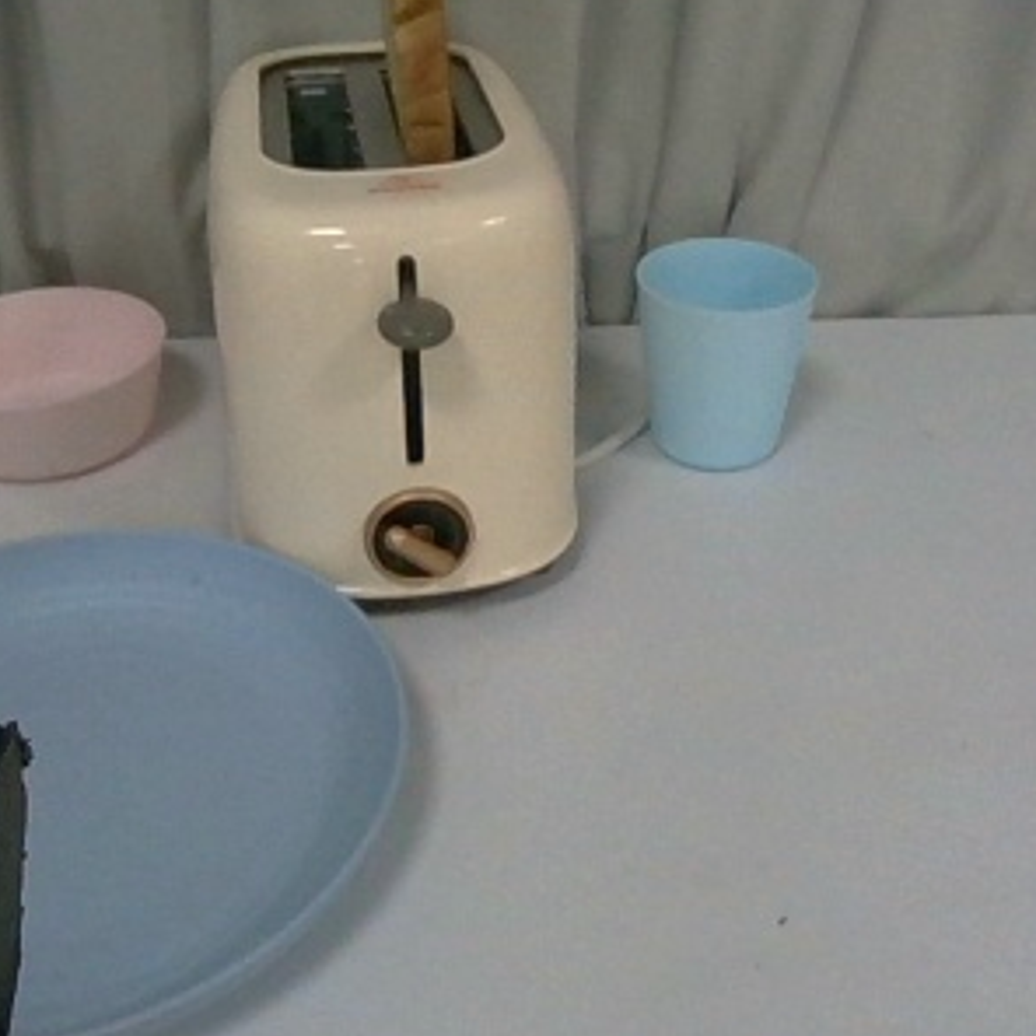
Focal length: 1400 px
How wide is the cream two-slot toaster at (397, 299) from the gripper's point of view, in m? Around 0.125m across.
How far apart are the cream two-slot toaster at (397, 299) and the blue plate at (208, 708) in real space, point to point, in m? Roughly 0.155m.
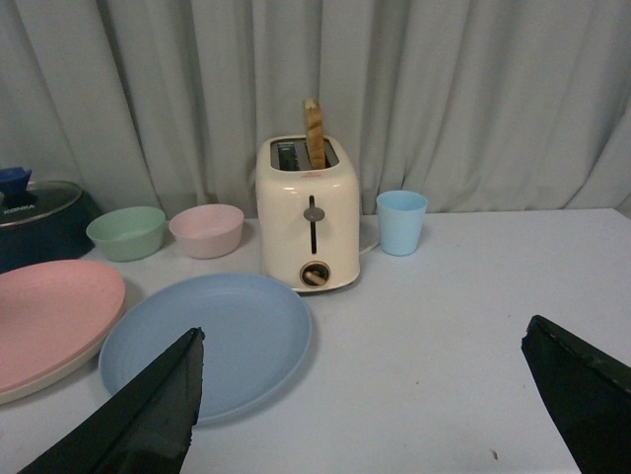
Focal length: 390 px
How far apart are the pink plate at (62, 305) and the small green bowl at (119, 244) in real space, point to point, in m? Roughly 0.116m.
